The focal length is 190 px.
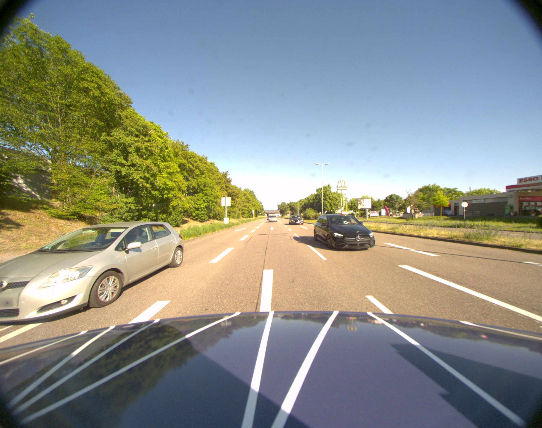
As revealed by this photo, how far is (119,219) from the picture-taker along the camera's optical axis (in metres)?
13.6

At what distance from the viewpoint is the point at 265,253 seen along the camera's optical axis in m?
8.35

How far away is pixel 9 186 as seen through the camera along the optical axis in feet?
29.1

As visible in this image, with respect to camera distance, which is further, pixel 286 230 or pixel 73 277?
pixel 286 230

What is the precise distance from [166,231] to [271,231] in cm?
1339

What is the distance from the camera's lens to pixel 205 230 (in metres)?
15.7

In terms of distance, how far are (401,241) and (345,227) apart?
426 cm

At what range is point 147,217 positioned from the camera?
1554 cm

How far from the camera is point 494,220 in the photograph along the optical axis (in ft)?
88.2

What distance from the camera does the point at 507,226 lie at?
21240 mm

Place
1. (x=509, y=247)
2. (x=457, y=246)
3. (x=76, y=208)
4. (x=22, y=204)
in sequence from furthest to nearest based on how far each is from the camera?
(x=76, y=208)
(x=22, y=204)
(x=457, y=246)
(x=509, y=247)

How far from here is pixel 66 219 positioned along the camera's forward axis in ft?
36.6

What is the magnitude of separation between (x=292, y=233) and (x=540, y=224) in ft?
80.2

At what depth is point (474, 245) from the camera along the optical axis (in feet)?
27.0

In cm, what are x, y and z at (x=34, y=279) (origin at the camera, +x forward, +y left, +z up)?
(295, 368, -97)

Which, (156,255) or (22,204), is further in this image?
(22,204)

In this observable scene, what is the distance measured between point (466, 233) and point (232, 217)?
1909 inches

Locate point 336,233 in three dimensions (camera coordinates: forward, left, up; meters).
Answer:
(8.07, -2.74, -0.75)

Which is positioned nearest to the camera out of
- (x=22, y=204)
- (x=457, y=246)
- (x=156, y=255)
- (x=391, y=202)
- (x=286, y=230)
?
(x=156, y=255)

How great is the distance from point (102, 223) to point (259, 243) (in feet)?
34.5

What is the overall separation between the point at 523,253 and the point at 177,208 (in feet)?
73.3

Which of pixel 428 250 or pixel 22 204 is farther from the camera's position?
pixel 22 204

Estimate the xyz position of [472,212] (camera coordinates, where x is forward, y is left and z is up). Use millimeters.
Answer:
(39851, -42063, 670)
